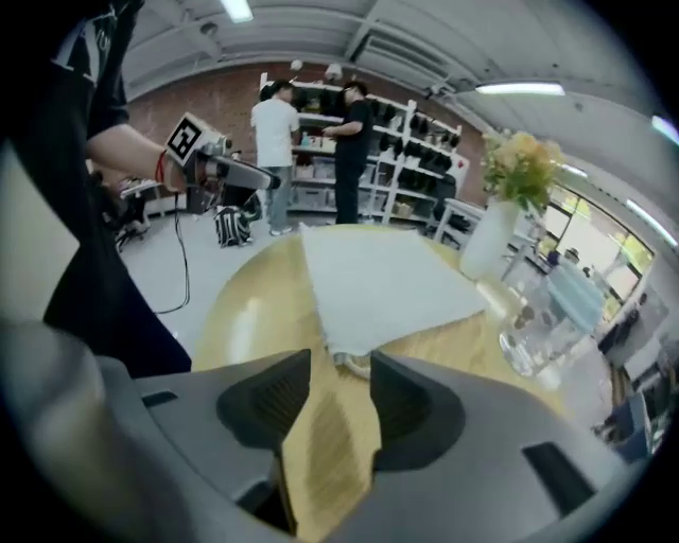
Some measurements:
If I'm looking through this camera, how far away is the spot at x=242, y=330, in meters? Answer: 0.153 m
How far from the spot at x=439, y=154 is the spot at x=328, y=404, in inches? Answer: 129.5 in
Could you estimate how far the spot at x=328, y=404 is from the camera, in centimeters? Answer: 11.5 cm
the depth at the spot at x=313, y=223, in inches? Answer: 89.8 in
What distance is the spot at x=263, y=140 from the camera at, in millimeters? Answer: 1171 mm
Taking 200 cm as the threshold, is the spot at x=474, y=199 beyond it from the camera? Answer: Yes
